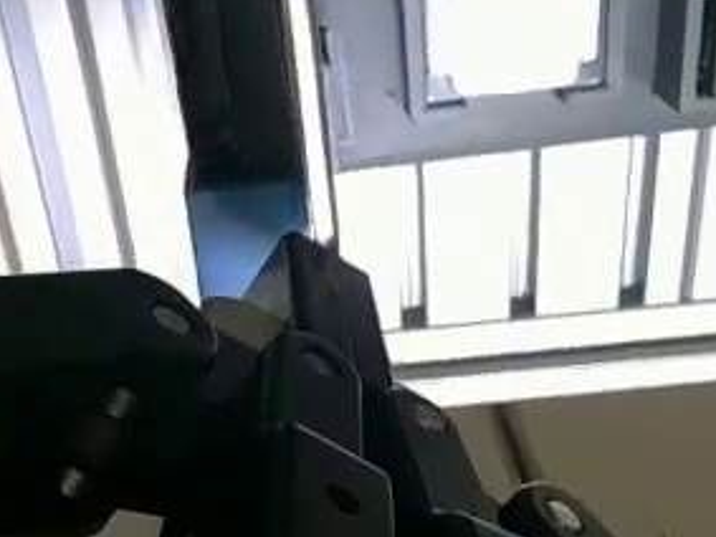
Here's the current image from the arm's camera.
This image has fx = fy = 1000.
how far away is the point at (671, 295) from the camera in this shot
Somewhere near 36.6 centimeters.

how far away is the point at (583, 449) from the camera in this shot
Somewhere near 112.8 centimeters.

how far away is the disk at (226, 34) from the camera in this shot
Somewhere near 15.9 centimeters.

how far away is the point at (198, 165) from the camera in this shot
Somewhere near 16.7 centimeters.

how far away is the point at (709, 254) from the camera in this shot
Somewhere near 36.0 centimeters.

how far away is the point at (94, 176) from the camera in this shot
Somewhere near 32.8 centimeters.

